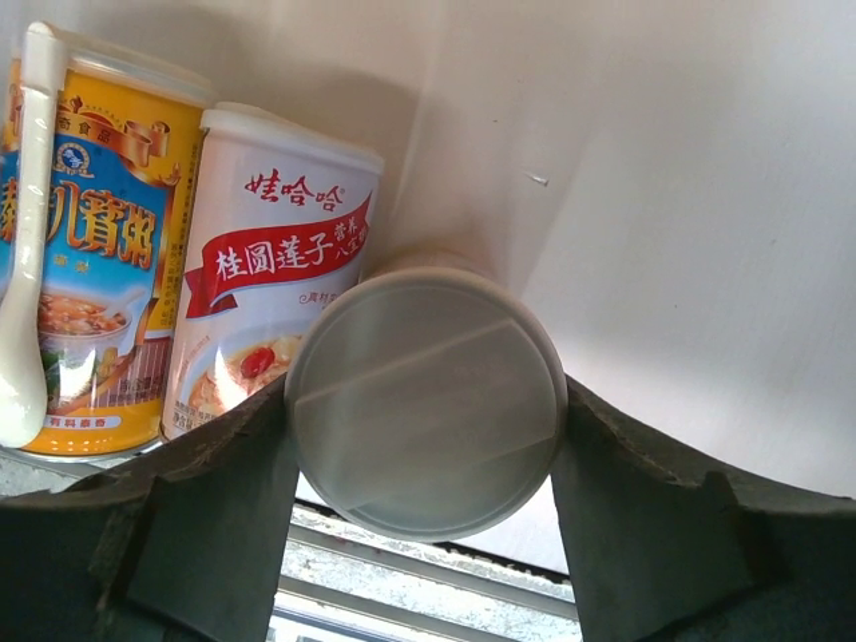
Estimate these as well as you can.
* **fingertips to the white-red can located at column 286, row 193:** 7.5 centimeters
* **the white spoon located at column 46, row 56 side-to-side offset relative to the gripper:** 11.2 centimeters left
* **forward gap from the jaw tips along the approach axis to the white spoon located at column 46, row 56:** 7.7 centimeters
